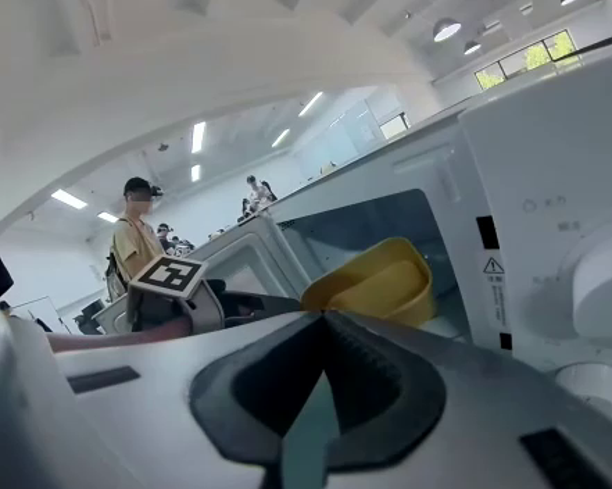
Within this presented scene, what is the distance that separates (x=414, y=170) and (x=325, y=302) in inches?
8.63

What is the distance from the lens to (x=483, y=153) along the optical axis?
0.052 meters

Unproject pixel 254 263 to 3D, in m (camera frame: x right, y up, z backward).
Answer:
(-0.090, -0.034, -0.368)

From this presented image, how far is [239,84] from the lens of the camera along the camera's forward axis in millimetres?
1850

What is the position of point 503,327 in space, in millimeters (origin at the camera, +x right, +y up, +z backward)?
(142, -68, -115)

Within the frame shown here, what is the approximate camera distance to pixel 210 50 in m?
1.643

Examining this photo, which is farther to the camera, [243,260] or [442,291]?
[243,260]

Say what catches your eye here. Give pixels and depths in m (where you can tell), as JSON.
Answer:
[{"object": "container", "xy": [371, 278], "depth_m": 0.272}, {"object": "person", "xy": [135, 236]}]

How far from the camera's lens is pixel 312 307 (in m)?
0.283

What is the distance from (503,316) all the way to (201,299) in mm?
243

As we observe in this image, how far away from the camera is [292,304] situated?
25.1 centimetres

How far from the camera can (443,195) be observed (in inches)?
4.05

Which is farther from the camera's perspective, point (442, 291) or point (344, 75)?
point (344, 75)

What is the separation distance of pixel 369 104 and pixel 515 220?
5.690 meters

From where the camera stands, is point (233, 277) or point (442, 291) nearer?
point (442, 291)

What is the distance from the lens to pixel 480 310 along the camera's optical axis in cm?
12.6

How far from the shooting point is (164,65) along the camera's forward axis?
1448 millimetres

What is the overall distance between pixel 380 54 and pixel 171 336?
4.984 metres
